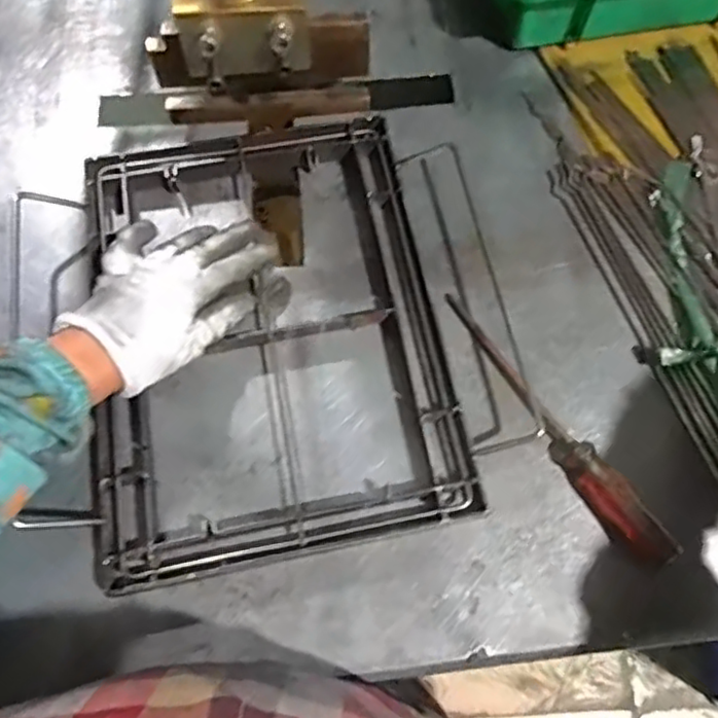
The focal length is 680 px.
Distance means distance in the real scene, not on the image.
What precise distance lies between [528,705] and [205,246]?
40.81 inches

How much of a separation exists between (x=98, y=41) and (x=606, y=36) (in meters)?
0.455

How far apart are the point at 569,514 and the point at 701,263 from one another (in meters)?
0.220

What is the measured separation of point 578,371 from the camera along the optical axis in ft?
1.601

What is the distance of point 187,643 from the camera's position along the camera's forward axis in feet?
1.395

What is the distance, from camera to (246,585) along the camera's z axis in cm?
43.3

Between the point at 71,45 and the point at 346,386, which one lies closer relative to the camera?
the point at 346,386

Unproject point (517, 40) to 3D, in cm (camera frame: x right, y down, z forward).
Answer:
(14.0, -28.0, 58.4)

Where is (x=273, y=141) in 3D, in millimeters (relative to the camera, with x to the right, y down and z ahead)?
(-70, -177, 548)

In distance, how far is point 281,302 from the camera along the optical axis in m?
0.510

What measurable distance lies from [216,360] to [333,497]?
0.420 feet

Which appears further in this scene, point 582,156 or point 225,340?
point 582,156

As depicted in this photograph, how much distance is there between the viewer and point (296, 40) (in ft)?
1.586

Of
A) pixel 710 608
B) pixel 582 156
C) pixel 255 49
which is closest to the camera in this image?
pixel 710 608

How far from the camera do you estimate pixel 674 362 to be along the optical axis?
0.476 meters

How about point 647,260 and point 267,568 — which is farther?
point 647,260

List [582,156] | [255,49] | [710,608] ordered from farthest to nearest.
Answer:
[582,156] > [255,49] > [710,608]

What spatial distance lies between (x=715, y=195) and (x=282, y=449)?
15.42 inches

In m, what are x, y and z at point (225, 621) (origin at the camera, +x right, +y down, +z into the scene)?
(-0.082, 0.162, 0.428)

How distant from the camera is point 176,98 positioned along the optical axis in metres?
0.572

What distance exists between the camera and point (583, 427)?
47.3 centimetres

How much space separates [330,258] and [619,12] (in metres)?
0.330

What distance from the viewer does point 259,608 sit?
0.429m
